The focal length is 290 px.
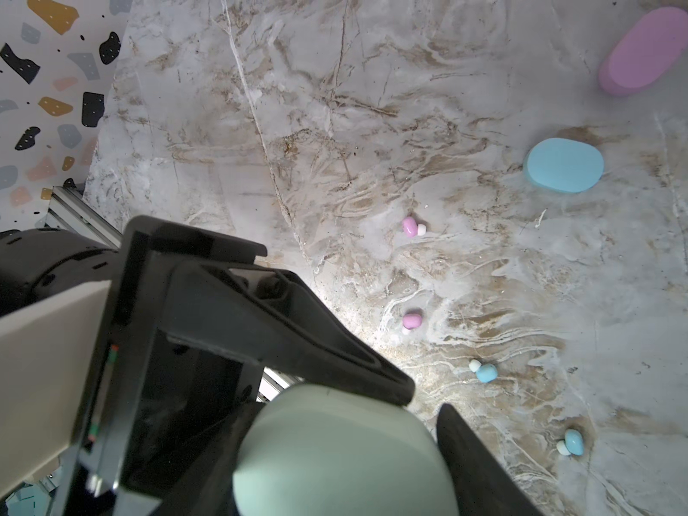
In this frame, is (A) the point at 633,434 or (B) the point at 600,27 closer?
(B) the point at 600,27

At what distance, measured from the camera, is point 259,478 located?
0.233ft

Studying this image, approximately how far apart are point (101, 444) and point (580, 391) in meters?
0.376

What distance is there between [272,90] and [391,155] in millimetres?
176

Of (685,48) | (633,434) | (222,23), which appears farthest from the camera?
(222,23)

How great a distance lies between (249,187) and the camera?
1.281 feet

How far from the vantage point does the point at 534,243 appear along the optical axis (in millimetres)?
288

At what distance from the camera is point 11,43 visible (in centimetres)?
39.9

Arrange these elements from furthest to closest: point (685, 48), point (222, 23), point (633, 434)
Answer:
point (222, 23), point (633, 434), point (685, 48)

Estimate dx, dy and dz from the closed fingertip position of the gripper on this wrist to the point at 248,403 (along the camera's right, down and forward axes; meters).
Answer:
(-0.033, -0.002, 0.008)

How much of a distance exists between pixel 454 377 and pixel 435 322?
0.062 metres

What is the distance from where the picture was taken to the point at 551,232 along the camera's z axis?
11.14 inches

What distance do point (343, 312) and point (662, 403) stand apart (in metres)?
0.319

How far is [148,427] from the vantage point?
9.4cm

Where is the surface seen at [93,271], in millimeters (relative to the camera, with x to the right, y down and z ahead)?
(-111, 5, 129)

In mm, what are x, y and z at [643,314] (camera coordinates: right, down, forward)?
(279, 49, 265)

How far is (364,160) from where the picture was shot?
1.102 feet

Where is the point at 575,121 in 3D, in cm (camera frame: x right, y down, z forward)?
(21.8, -12.1, 26.8)

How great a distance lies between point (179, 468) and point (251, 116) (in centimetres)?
37.6

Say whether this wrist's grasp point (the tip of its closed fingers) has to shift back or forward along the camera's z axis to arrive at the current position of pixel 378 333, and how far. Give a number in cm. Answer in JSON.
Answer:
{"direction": "forward", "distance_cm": 25.6}

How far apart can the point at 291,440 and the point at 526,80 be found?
347 millimetres

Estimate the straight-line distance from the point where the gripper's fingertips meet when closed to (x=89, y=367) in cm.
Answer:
8.6

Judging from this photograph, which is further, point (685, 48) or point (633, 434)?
point (633, 434)

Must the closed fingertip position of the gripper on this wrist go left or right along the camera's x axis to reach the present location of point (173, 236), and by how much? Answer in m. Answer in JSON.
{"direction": "left", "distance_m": 0.060}

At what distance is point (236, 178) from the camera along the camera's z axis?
1.298 ft

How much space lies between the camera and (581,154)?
250 mm
